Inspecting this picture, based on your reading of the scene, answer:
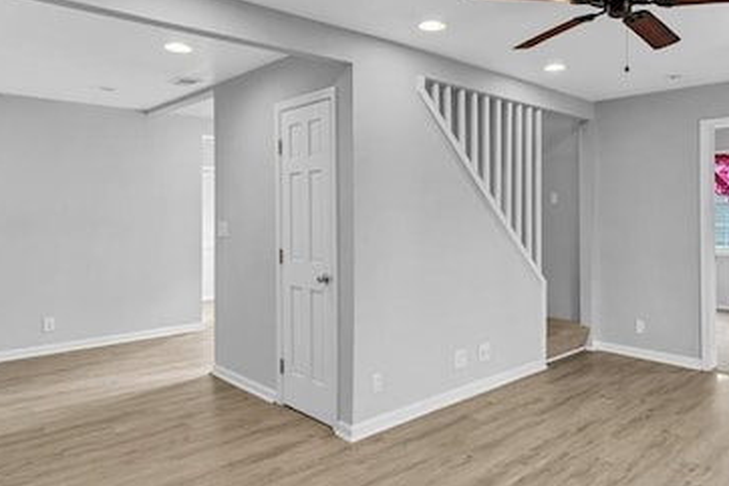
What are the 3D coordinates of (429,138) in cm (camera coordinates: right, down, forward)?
(48, -74, 380)

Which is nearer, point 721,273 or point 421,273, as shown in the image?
point 421,273

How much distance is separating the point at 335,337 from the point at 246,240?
1410mm

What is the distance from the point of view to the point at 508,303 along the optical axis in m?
4.44

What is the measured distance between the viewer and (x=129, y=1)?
2.62m

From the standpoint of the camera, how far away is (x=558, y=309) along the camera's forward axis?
570 centimetres

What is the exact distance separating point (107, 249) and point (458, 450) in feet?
14.7

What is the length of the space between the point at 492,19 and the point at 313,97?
51.4 inches

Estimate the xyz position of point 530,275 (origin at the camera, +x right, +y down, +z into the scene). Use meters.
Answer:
(1.45, 0.27, 4.62)

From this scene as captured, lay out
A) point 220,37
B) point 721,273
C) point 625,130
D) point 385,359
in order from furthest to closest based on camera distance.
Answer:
1. point 721,273
2. point 625,130
3. point 385,359
4. point 220,37

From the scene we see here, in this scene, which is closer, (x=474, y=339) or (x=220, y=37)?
(x=220, y=37)

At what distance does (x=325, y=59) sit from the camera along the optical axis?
3.30 metres

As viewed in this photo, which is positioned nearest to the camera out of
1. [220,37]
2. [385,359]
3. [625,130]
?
[220,37]

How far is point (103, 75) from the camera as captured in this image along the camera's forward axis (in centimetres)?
470

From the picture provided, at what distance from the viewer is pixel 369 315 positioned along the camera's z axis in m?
3.53

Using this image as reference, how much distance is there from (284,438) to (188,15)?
2.48 meters

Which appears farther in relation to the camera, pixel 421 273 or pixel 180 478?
pixel 421 273

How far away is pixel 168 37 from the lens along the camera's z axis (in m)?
3.59

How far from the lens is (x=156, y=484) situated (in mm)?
3105

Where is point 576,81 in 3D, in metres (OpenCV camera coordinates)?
(1.83, -1.38, 4.42)

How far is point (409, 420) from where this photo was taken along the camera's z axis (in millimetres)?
3746

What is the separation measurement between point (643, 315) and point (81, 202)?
224 inches

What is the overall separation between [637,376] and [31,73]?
5.55 metres
